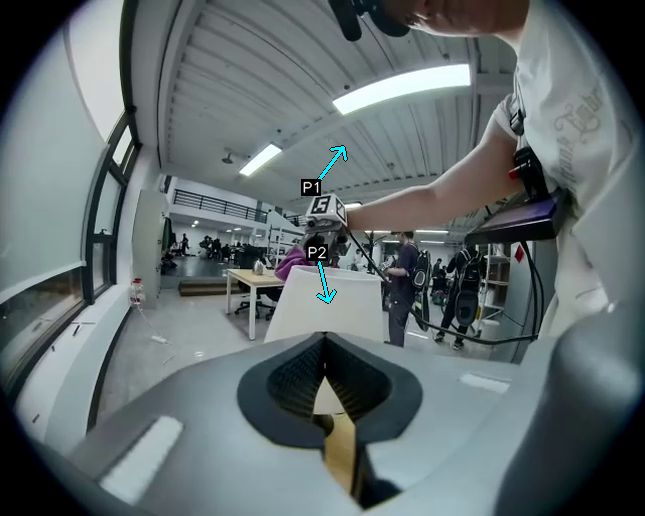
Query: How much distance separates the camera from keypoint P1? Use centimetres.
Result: approximately 212 centimeters
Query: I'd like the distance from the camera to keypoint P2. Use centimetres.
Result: approximately 17 centimeters
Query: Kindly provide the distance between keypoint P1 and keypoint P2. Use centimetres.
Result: approximately 271 centimeters
